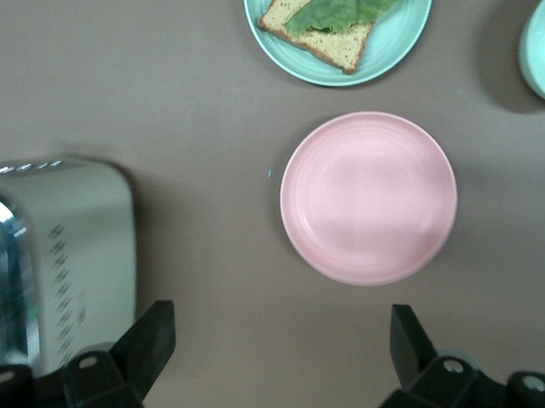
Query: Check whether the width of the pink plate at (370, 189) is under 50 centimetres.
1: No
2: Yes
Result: 2
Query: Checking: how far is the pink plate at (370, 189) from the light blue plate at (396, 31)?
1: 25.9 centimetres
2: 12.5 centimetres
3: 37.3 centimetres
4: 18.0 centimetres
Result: 4
